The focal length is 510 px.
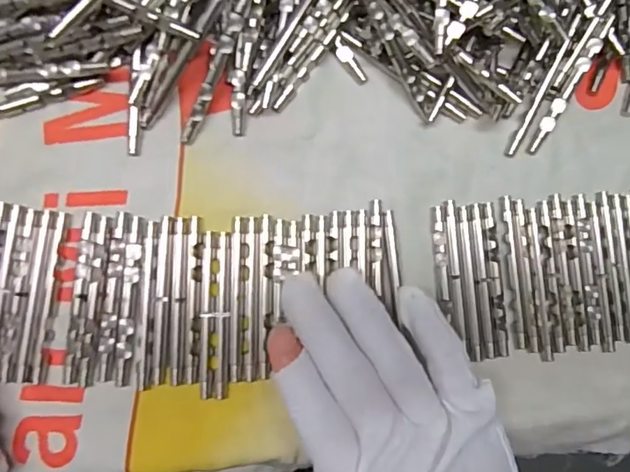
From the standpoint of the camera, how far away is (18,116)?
0.709ft

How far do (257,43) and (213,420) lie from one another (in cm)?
15.6

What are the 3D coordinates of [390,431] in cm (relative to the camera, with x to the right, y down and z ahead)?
(2.9, 7.3, 19.4)

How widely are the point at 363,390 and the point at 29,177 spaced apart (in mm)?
162

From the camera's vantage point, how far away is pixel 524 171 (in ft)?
0.76

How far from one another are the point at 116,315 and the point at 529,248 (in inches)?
7.13

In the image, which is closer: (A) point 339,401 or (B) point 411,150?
(A) point 339,401

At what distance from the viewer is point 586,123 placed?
0.23 m

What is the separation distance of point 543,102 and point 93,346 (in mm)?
223

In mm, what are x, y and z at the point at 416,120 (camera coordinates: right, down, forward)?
(46, -53, 228)

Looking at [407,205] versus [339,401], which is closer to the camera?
[339,401]

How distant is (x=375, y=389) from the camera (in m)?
0.20

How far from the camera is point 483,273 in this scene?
0.738 ft

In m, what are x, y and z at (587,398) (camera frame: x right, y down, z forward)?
(0.125, 0.074, 0.230)

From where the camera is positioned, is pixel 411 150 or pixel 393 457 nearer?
pixel 393 457

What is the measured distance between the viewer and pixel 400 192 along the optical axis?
22.7 cm

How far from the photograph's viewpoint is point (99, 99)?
22.2 centimetres

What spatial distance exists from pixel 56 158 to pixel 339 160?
11.9cm

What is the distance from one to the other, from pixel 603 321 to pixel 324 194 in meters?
0.14

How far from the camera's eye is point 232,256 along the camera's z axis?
218mm

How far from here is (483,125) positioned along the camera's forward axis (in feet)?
0.75
